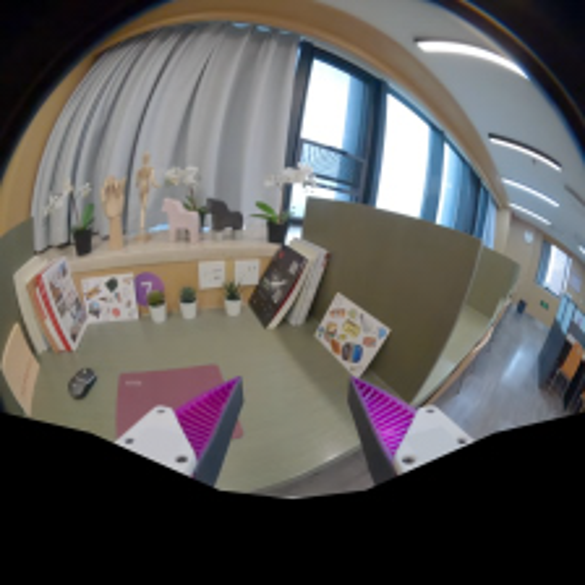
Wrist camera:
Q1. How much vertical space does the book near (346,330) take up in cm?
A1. It stands 12.3 cm high.

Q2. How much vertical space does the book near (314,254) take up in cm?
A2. It's 23.5 cm tall.

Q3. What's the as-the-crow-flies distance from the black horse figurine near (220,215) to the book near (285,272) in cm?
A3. My estimate is 30.5 cm.

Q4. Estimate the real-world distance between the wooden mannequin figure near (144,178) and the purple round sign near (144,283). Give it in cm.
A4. ~38.4 cm

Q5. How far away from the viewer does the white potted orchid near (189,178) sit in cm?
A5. 68.4 cm.

